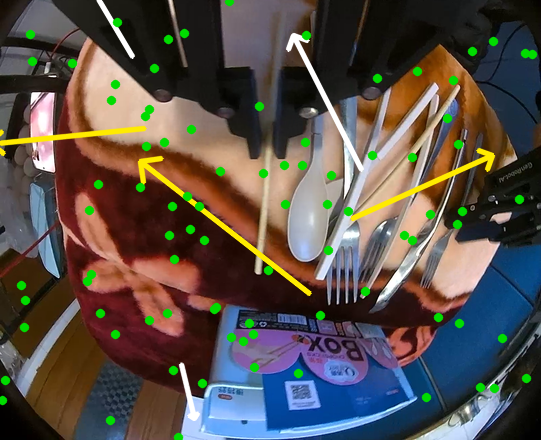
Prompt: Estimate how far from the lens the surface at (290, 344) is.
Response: 13.1cm

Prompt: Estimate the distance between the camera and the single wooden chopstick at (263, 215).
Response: 13.4cm

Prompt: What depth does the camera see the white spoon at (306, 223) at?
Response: 12.7cm

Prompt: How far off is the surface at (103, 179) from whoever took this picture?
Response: 12.4cm

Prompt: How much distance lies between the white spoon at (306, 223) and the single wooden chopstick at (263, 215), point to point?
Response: 2.8cm

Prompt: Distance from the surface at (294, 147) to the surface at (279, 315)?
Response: 13.8cm

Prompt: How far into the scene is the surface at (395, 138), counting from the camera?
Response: 11.7cm

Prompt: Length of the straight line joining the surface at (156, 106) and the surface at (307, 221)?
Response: 12.4cm

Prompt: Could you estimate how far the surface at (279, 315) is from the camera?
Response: 16.3cm

